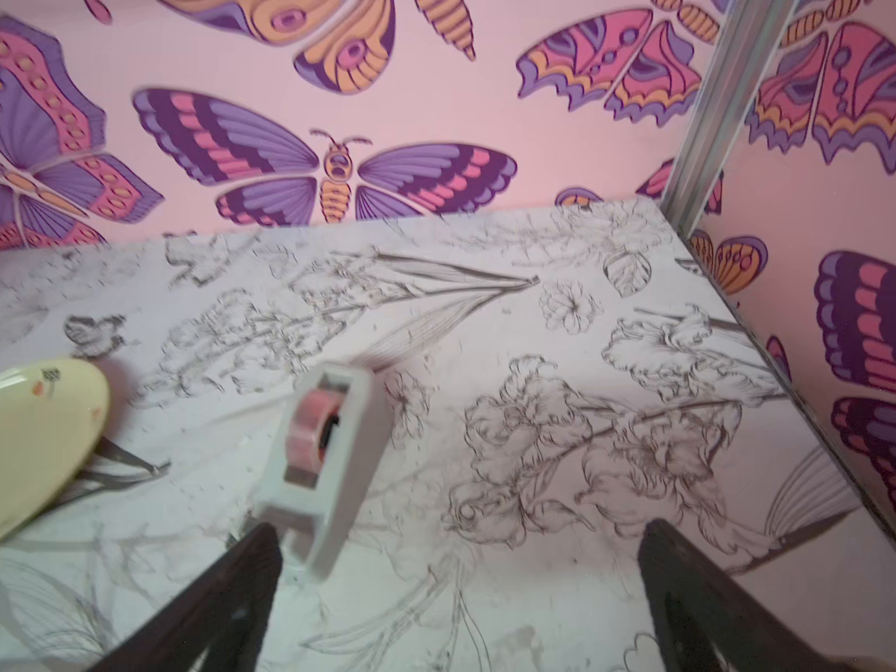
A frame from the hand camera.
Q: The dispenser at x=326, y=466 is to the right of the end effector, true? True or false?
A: False.
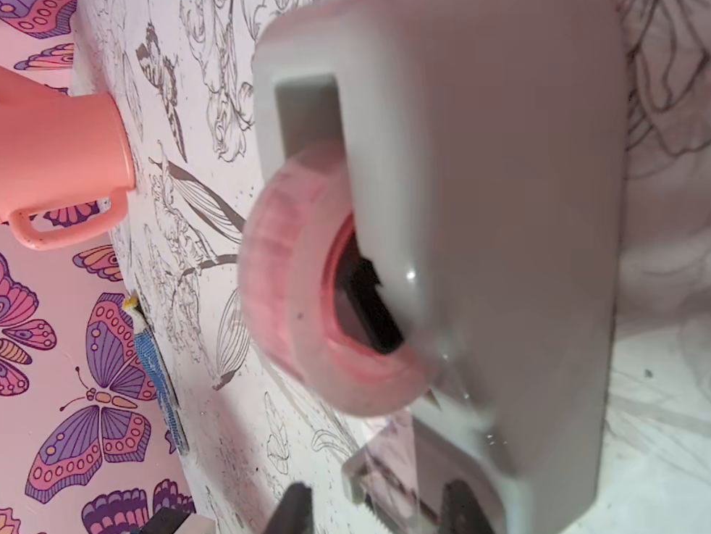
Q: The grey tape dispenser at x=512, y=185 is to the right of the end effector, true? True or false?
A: True.
